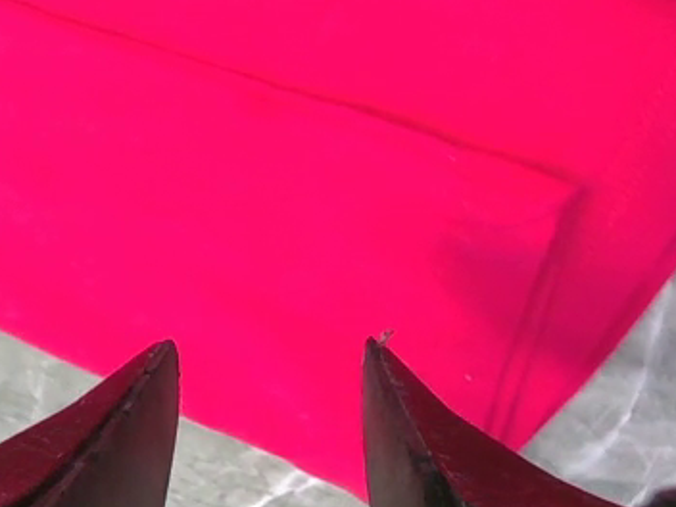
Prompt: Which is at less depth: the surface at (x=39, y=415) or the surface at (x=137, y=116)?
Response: surface at (x=137, y=116)

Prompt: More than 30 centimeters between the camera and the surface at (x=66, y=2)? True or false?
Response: false

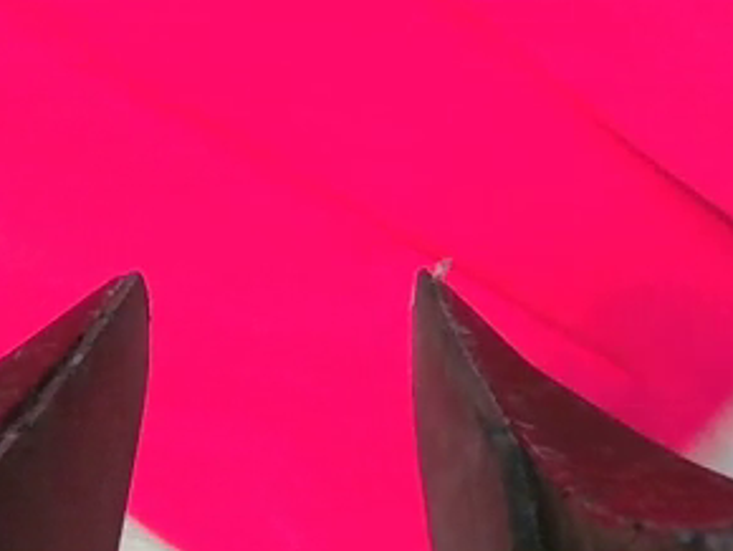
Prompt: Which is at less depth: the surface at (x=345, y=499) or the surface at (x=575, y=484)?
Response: surface at (x=575, y=484)

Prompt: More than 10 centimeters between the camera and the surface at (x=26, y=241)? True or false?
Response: true

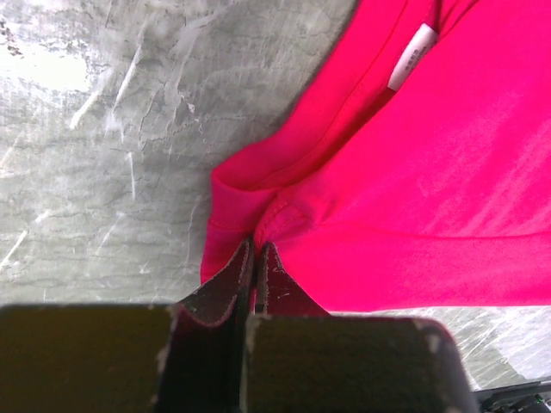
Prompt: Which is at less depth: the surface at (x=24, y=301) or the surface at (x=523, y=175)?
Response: surface at (x=24, y=301)

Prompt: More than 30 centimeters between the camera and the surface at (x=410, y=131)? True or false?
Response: false

